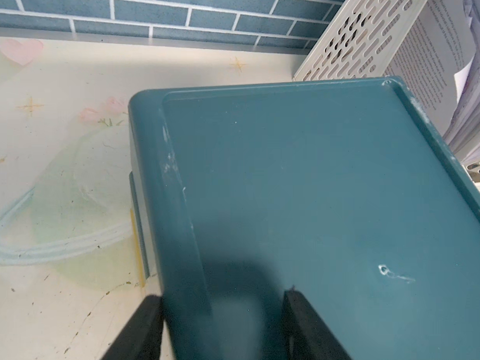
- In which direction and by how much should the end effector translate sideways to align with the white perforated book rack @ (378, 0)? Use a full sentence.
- The sideways correction needed to align the end effector with the white perforated book rack @ (378, 0) is 0.198m right.
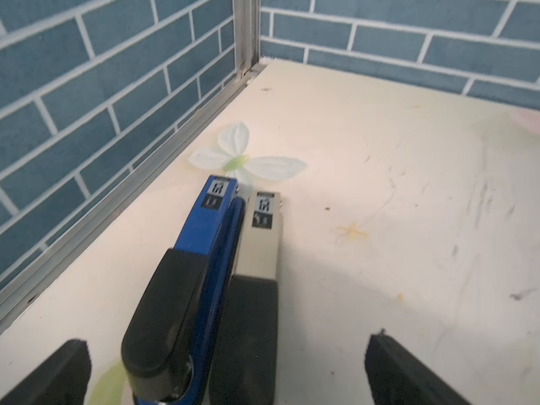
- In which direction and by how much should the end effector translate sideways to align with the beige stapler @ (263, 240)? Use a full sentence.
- The sideways correction needed to align the end effector with the beige stapler @ (263, 240) is 0.023m right.
